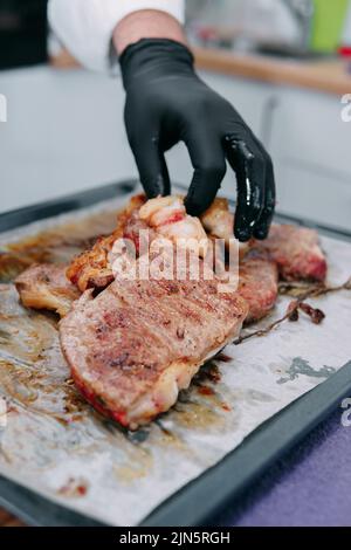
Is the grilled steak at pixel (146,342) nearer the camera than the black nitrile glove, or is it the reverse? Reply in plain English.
Checking the grilled steak at pixel (146,342) against the black nitrile glove, the one with less depth is the grilled steak.
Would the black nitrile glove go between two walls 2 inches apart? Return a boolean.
false
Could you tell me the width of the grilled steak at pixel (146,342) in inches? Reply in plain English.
The grilled steak at pixel (146,342) has a width of 5.0 inches.
